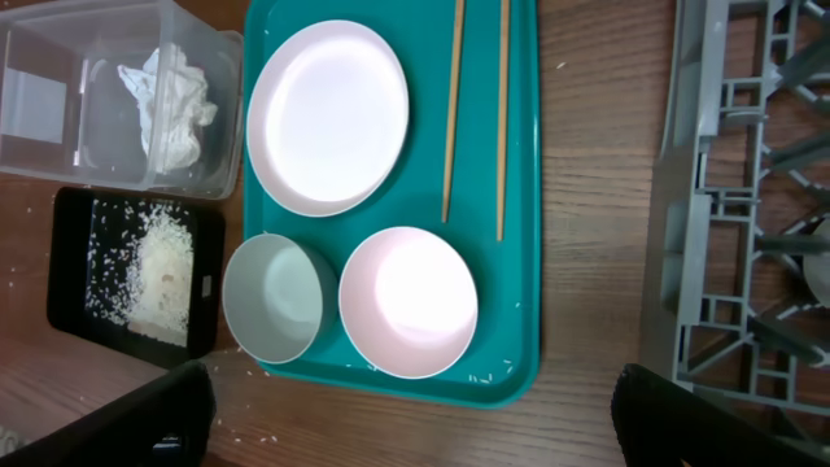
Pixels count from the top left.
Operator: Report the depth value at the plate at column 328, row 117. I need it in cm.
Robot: The camera sees the plate at column 328, row 117 at a depth of 41.4 cm.
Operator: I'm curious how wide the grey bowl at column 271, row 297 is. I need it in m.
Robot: The breadth of the grey bowl at column 271, row 297 is about 0.112 m.
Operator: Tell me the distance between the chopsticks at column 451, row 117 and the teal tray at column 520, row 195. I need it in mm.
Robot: The segment joining the chopsticks at column 451, row 117 and the teal tray at column 520, row 195 has a length of 89 mm.
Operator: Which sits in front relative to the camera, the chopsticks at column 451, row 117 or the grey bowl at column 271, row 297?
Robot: Between the chopsticks at column 451, row 117 and the grey bowl at column 271, row 297, the one more in the foreground is the chopsticks.
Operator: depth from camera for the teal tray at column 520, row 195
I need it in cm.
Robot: The teal tray at column 520, row 195 is at a depth of 34.2 cm.
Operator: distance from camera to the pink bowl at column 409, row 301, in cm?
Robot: Along the camera's viewing axis, the pink bowl at column 409, row 301 is 37.2 cm out.
